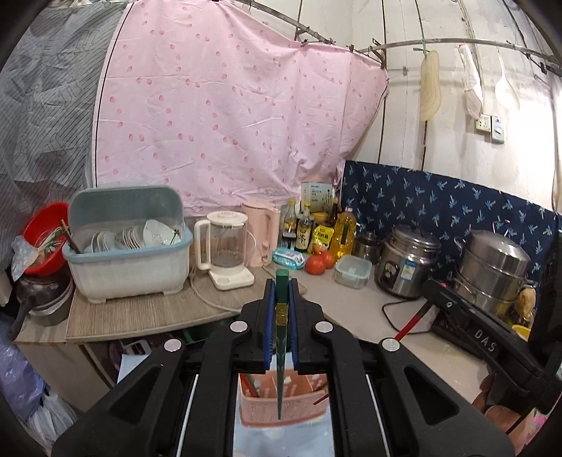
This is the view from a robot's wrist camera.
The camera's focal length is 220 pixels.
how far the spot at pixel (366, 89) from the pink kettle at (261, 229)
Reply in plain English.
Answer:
Around 993 millimeters.
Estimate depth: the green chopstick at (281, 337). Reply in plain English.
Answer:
The green chopstick at (281, 337) sits about 112 millimeters away.
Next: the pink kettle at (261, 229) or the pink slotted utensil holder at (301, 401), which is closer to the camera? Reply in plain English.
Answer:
The pink slotted utensil holder sits closer.
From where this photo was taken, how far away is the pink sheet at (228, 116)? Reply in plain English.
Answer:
Looks like 744 millimeters.
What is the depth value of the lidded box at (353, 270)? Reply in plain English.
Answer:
821 millimeters or so.
